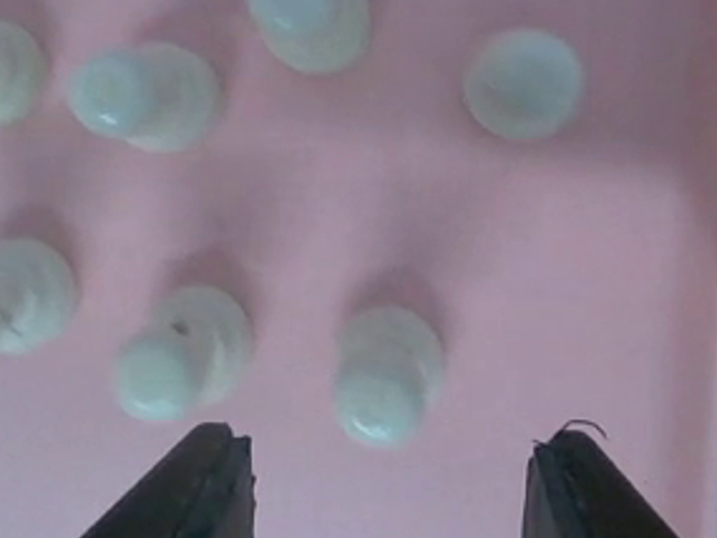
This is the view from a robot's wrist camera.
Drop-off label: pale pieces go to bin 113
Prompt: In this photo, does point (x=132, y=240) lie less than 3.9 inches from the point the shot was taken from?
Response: Nope.

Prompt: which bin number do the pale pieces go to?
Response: They go to bin 113.

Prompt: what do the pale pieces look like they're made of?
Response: They look like smooth, slightly glossy plastic.

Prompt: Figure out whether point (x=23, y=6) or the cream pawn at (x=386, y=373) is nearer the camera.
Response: cream pawn at (x=386, y=373)

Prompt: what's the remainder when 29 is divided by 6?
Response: 5

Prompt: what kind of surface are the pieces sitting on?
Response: a plain pink surface

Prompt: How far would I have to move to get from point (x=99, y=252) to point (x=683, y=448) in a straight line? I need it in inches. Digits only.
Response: 3.5

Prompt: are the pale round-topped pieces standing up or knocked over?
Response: They look to be standing upright.

